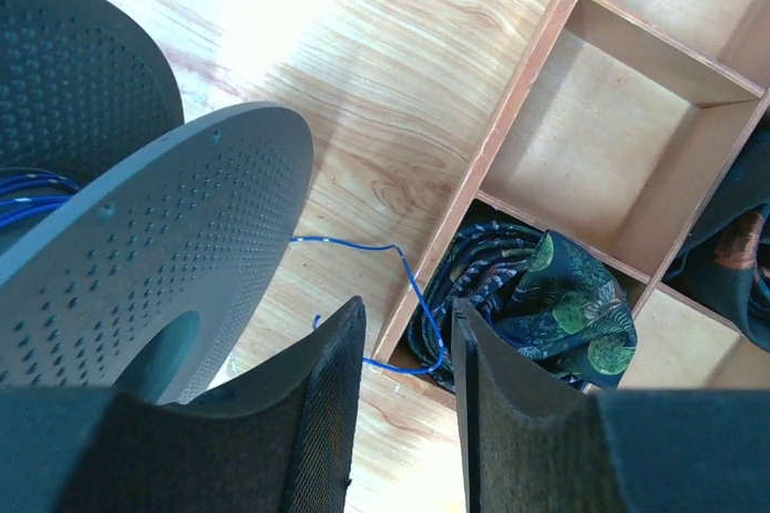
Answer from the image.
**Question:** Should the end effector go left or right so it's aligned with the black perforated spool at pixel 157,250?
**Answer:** Left.

